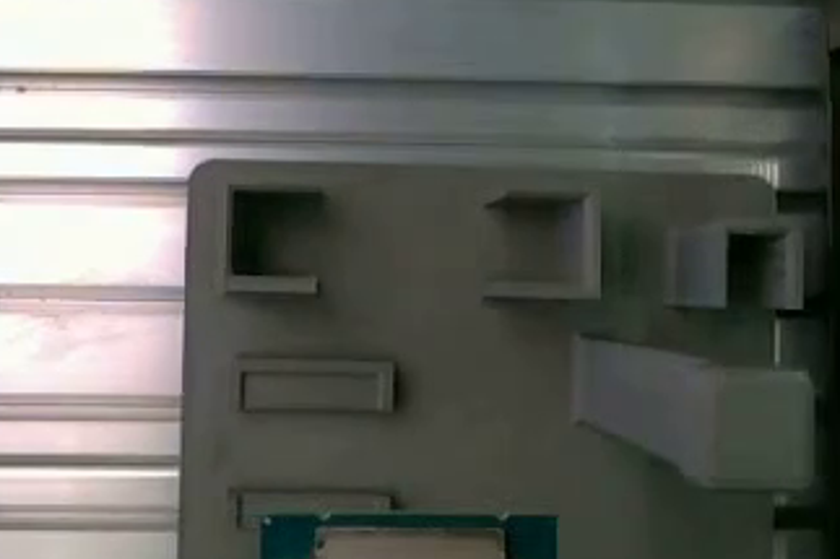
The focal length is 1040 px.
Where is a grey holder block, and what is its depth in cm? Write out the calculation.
Pixel: (729, 422)
Opposite edges: (683, 475), (701, 359)
Span in pixels = sqrt((701 - 683)**2 + (475 - 359)**2) = 117 px
Physical span ~ 2.8 cm
Distance from the camera = focal length * physical span / span in pixels = 1040 * 2.8 / 117 = 24.9 cm
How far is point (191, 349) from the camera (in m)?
0.372
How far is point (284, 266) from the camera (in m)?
0.375
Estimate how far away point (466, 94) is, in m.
0.389
